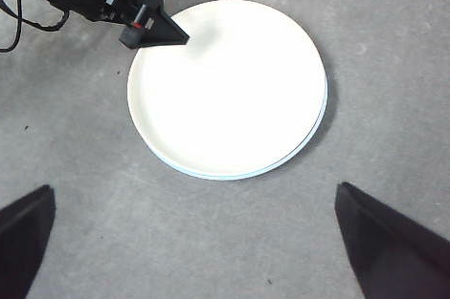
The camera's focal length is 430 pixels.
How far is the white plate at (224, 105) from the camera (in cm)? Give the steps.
Actual size ≈ 20.2 cm
Opposite edges: (160, 157), (297, 24)
Apparent size = sqrt((297 - 160)^2 + (157 - 24)^2) = 191 px
Depth = focal length * actual size / apparent size = 430 * 20.2 / 191 = 45.5 cm
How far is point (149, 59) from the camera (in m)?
0.50
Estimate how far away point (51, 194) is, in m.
0.12
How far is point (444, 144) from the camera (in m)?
0.40
